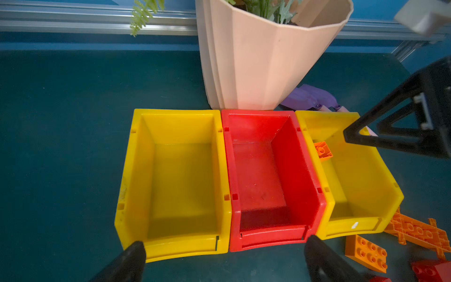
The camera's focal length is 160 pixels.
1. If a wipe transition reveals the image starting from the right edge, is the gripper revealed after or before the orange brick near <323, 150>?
after
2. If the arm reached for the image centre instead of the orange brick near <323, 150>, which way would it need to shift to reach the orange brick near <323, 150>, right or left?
right
